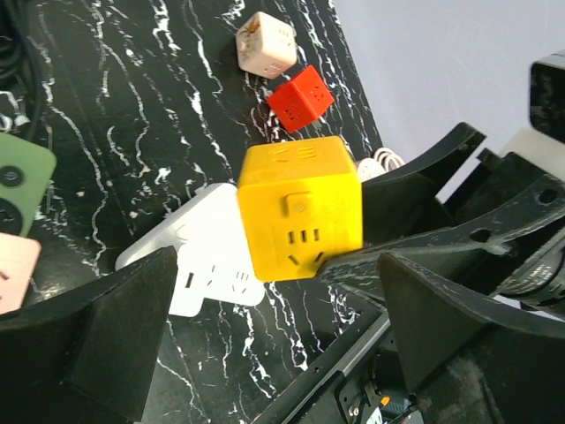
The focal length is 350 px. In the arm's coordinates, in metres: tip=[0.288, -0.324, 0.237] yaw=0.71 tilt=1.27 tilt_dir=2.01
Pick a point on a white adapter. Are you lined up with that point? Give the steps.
White adapter: at (205, 230)
Where the gripper would land if it went straight down: (114, 290)
Offset right in the picture ≈ 0.061 m
Offset up in the picture ≈ 0.059 m
Picture right, in the arm's axes = (cos(yaw), sin(yaw)) = (cos(0.71), sin(0.71)) = (0.758, 0.652)
Picture up, in the arm's axes = (-sin(yaw), cos(yaw)) = (-0.652, 0.758)
Move = offset right · picture right + offset up · picture up = 0.061 · (0.758, 0.652) + 0.059 · (-0.652, 0.758) = (0.008, 0.084) m
Target = tip + move = (0.288, -0.324) + (0.008, 0.084) = (0.296, -0.240) m
Length of the move = √(0.008² + 0.084²) = 0.084 m
Lined up (within 0.02 m)? 0.084 ≥ 0.02, so no
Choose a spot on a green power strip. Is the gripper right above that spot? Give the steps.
Green power strip: at (28, 163)
Where the gripper would land if it went straight down: (114, 290)
Offset right in the picture ≈ -0.084 m
Offset up in the picture ≈ 0.086 m
Picture right, in the arm's axes = (cos(yaw), sin(yaw)) = (cos(0.71), sin(0.71)) = (0.758, 0.652)
Picture up, in the arm's axes = (-sin(yaw), cos(yaw)) = (-0.652, 0.758)
Move = offset right · picture right + offset up · picture up = -0.084 · (0.758, 0.652) + 0.086 · (-0.652, 0.758) = (-0.120, 0.010) m
Target = tip + move = (0.288, -0.324) + (-0.120, 0.010) = (0.168, -0.314) m
Length of the move = √((-0.120)² + 0.010²) = 0.120 m
Lined up (within 0.02 m)? 0.120 ≥ 0.02, so no
